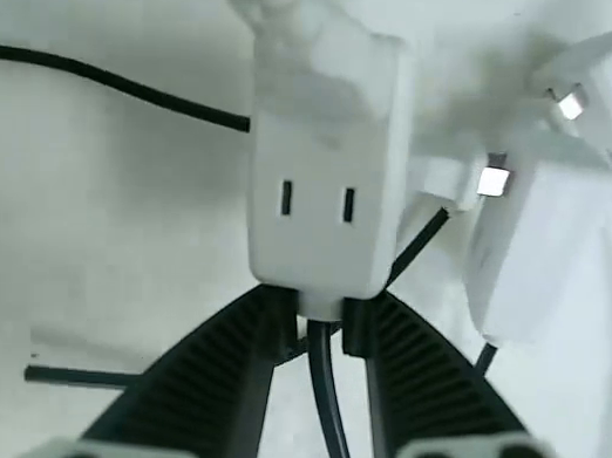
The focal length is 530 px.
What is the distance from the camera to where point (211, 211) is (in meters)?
0.149

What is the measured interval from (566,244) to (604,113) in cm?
4.6

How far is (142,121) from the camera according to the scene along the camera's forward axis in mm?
143

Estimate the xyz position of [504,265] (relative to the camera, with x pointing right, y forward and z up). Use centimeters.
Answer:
(4.9, 12.9, -0.9)

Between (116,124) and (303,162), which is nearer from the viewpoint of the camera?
(303,162)

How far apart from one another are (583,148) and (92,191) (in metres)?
0.125

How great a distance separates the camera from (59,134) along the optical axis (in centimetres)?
14.0

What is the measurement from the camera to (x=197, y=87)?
14.5cm

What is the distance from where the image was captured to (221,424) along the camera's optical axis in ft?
0.289

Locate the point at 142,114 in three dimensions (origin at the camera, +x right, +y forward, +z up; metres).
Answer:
(-0.043, 0.143, 0.030)

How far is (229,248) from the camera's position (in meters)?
0.151

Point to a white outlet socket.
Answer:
(321, 170)

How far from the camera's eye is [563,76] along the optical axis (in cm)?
14.6

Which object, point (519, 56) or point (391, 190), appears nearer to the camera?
point (391, 190)

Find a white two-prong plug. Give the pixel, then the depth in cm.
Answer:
(530,240), 12.4 cm

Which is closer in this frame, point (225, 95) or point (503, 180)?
point (503, 180)

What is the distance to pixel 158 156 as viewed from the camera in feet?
0.474

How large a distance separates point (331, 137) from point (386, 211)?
0.058 ft

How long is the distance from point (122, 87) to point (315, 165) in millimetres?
67
